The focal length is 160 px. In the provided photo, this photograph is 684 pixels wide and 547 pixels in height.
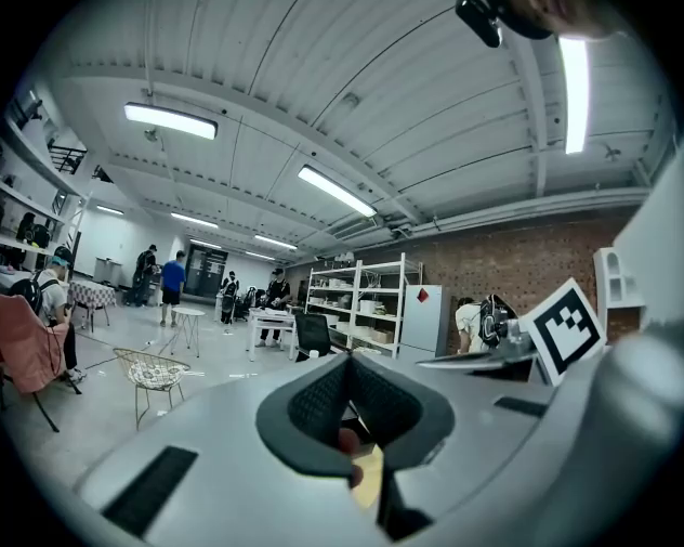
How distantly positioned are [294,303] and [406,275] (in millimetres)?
3892

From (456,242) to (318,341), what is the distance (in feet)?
8.526

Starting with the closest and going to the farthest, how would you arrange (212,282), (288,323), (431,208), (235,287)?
1. (431,208)
2. (288,323)
3. (235,287)
4. (212,282)

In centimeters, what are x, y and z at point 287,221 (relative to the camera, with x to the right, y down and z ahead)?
(-134.8, -128.3, 381.1)

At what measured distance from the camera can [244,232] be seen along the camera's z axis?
4368 millimetres

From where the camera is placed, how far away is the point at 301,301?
522.2 cm

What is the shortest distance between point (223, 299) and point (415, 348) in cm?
452.9

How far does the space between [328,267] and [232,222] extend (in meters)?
3.138

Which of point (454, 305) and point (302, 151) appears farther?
point (454, 305)

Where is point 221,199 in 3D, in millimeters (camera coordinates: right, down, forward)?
(-2680, -1630, 2961)

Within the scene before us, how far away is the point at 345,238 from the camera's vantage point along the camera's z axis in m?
3.721

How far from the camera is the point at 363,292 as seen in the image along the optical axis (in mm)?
3104

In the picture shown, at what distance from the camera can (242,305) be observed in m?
4.815

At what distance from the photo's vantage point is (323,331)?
1954mm

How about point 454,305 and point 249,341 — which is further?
point 249,341

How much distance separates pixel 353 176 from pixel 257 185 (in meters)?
1.720

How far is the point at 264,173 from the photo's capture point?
2204 mm

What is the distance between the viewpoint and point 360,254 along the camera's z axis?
161.21 inches

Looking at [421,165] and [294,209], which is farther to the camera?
[294,209]

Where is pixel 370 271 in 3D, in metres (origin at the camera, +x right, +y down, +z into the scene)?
(0.548, -0.042, 3.079)

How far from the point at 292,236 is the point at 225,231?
7.206 ft

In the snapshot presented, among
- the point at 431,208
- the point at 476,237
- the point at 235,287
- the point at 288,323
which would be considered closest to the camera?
the point at 476,237

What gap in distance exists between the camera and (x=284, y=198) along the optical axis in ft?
9.413
